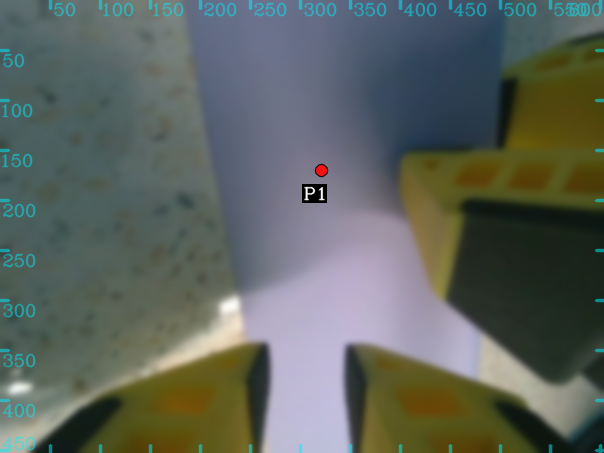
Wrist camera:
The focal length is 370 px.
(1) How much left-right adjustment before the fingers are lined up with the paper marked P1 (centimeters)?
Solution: right by 0.4
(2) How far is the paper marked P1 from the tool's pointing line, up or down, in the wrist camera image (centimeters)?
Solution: up by 3.8
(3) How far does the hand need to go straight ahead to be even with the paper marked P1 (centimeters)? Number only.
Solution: 3.7
